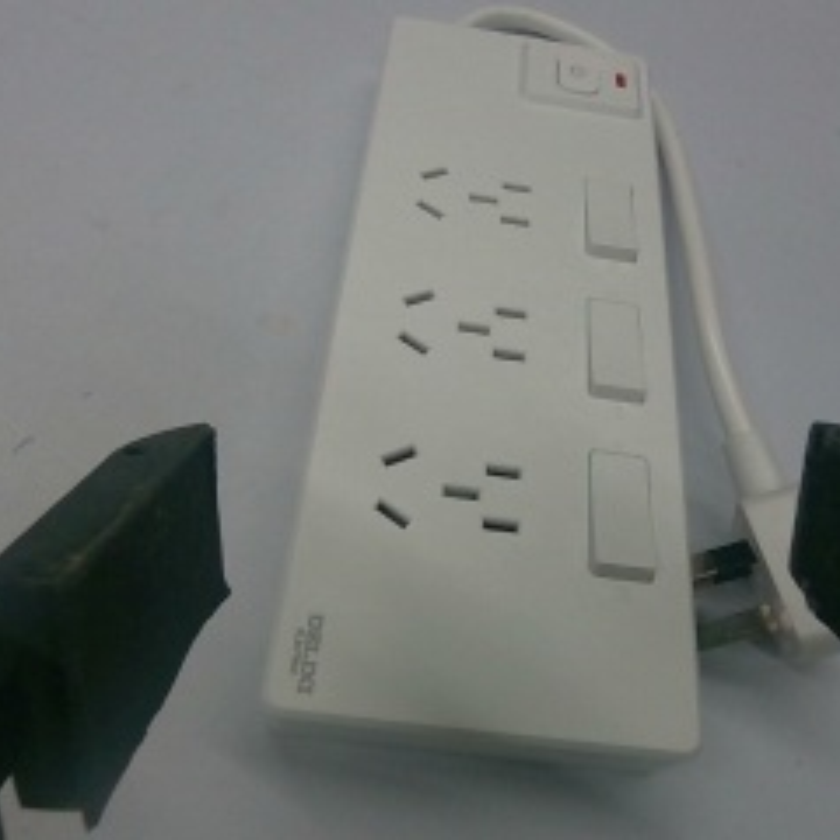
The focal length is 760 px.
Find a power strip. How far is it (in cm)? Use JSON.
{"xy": [484, 621], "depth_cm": 15.3}
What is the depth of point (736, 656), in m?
0.181
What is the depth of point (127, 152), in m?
0.235
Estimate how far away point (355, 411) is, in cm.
17.3
